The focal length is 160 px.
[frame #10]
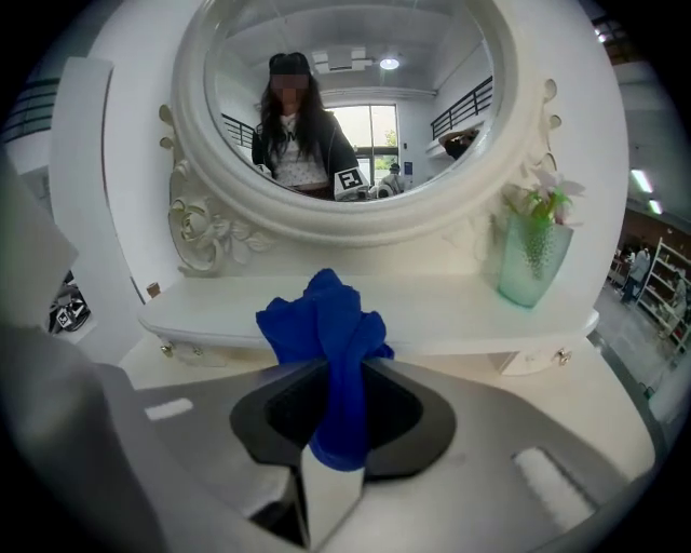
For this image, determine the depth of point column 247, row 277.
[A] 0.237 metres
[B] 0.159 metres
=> [A]
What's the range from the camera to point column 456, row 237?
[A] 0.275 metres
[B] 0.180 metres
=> [B]
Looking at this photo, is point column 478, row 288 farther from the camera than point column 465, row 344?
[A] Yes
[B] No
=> [A]
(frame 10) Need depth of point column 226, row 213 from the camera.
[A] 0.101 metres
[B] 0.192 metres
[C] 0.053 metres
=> [B]
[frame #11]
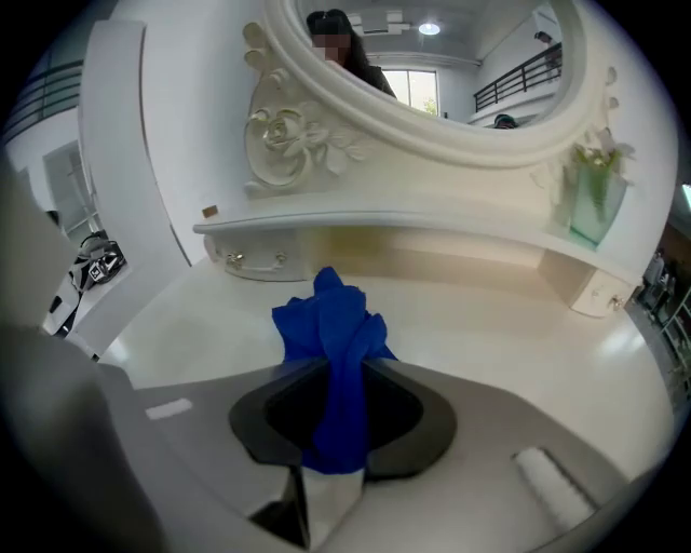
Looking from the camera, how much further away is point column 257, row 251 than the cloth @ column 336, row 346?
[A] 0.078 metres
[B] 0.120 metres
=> [A]
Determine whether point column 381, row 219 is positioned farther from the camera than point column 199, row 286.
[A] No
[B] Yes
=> [A]
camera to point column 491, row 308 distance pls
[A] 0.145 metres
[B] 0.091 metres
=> [A]
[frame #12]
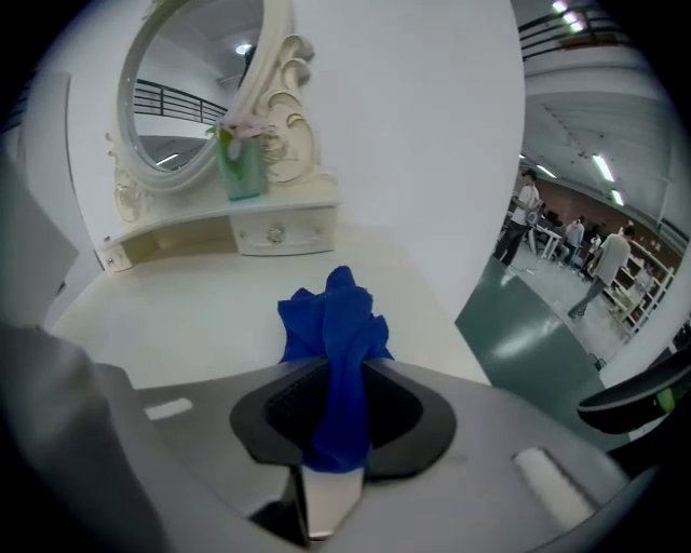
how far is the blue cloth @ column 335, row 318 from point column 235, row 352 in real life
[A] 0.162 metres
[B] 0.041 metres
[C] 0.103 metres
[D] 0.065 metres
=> [C]
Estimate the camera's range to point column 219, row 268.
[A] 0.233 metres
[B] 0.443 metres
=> [A]
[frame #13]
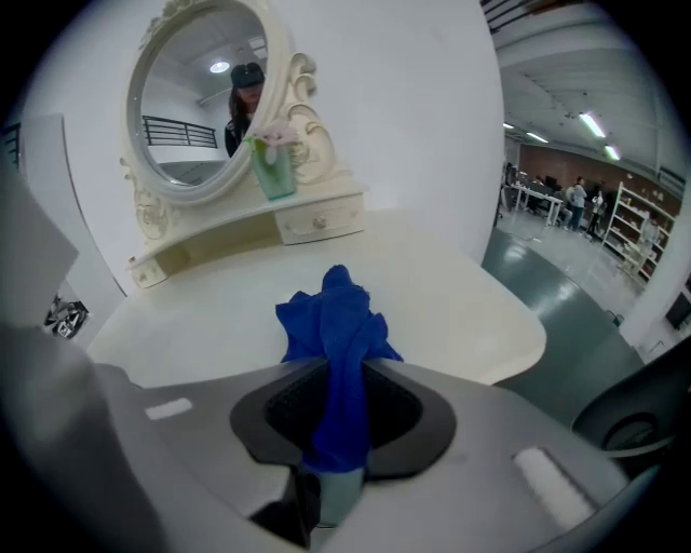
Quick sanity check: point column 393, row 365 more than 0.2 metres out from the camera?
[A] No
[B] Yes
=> [A]
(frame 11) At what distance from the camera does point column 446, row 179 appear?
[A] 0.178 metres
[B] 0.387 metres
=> [A]
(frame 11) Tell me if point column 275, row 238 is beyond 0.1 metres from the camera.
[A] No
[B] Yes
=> [B]
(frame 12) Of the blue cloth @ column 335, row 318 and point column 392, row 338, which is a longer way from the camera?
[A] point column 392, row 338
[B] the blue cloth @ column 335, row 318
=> [A]
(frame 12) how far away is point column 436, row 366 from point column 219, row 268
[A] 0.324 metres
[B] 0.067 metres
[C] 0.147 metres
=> [A]
